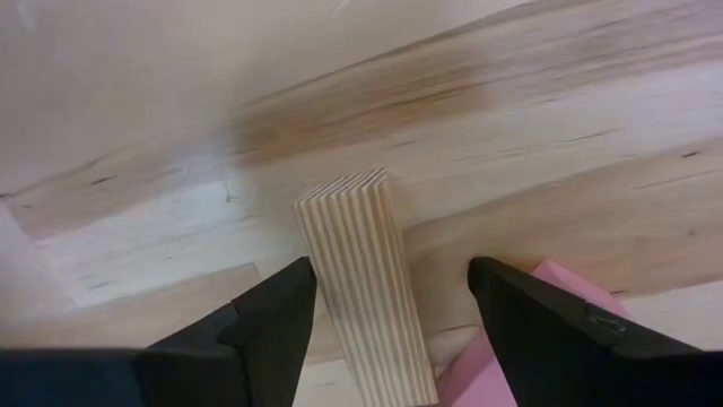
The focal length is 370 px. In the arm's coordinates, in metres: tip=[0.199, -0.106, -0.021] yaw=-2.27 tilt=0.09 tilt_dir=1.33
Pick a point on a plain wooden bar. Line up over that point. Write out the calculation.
Plain wooden bar: pixel (362, 287)
Spot straight below the gripper: (398, 271)
Offset right in the picture ≈ -0.010 m
Offset up in the picture ≈ 0.002 m
Picture right, in the arm's axes = (cos(yaw), sin(yaw)) = (cos(-2.27), sin(-2.27)) = (-0.644, -0.765)
Picture up, in the arm's axes = (-sin(yaw), cos(yaw)) = (0.765, -0.644)
Move = offset right * picture right + offset up * picture up = -0.010 * (-0.644, -0.765) + 0.002 * (0.765, -0.644) = (0.008, 0.006) m
Goal = tip + move = (0.199, -0.106) + (0.008, 0.006) = (0.207, -0.100) m
Distance to move = sqrt(0.008^2 + 0.006^2) = 0.010 m
Lined up already (within 0.02 m)? 0.010 < 0.02, so yes
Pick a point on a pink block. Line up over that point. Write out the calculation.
Pink block: pixel (484, 381)
Spot straight below the gripper: (398, 271)
Offset right in the picture ≈ 0.025 m
Offset up in the picture ≈ -0.026 m
Picture right, in the arm's axes = (cos(yaw), sin(yaw)) = (cos(-2.27), sin(-2.27)) = (-0.644, -0.765)
Picture up, in the arm's axes = (-sin(yaw), cos(yaw)) = (0.765, -0.644)
Move = offset right * picture right + offset up * picture up = 0.025 * (-0.644, -0.765) + (-0.026) * (0.765, -0.644) = (-0.036, -0.002) m
Goal = tip + move = (0.199, -0.106) + (-0.036, -0.002) = (0.163, -0.108) m
Distance to move = sqrt((-0.036)^2 + (-0.002)^2) = 0.036 m
Lined up already (within 0.02 m)? 0.036 >= 0.02, so no
